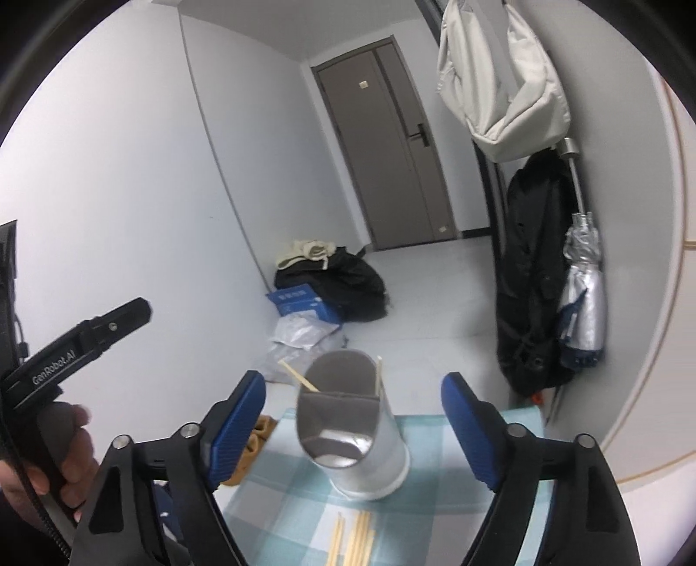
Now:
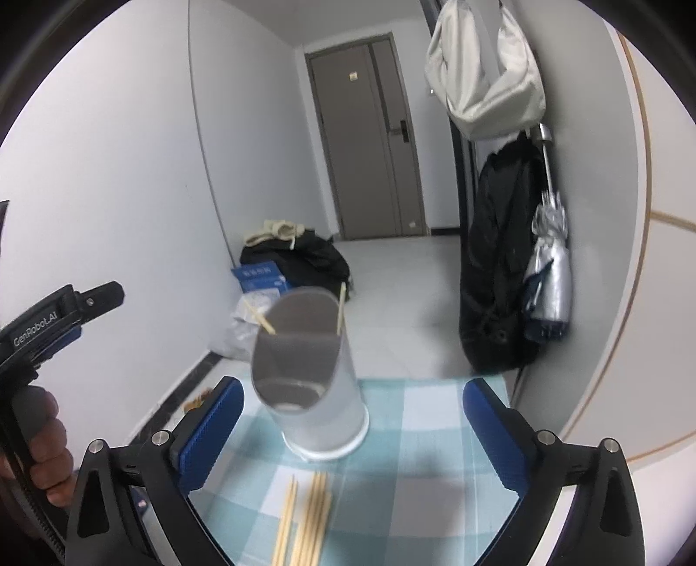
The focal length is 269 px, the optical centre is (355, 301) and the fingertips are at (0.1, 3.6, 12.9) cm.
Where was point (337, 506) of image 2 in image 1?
[379, 541]
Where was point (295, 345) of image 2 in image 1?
[336, 404]
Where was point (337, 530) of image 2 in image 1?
[379, 561]
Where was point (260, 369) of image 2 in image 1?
[304, 423]
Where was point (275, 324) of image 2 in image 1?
[315, 383]
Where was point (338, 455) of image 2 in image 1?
[381, 494]
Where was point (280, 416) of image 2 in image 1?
[326, 469]
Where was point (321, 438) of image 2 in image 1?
[365, 482]
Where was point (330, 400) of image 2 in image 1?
[372, 455]
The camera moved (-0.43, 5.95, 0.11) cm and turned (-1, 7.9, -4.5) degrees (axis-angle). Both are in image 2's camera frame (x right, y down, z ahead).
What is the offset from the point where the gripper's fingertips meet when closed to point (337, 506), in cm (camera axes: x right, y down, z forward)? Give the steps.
Same point in image 1: (379, 541)
Lens distortion: too large to triangulate
Depth by eye ≈ 22.9 cm
Right of the camera ≈ -1.9 cm
Down from the camera ≈ 22.2 cm
From the fingertips = (right, down, depth) − fingertips = (-1.9, 22.2, 22.9) − (0.1, 3.6, 12.9) = (-2.0, 18.6, 10.0) cm
Between the fingers? no
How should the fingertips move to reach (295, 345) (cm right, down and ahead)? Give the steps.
Same point in image 1: (336, 404)
Lens distortion: too large to triangulate
Depth by eye ≈ 28.3 cm
Right of the camera = (x − centre x) × depth / focal length = (295 − 355) × 28.3 / 269 = -6.3 cm
Down from the camera = (y − centre y) × depth / focal length = (345 − 301) × 28.3 / 269 = 4.6 cm
From the fingertips = (right, down, depth) − fingertips = (-6.3, 4.6, 28.3) − (0.1, 3.6, 12.9) = (-6.4, 1.0, 15.4) cm
Between the fingers? no
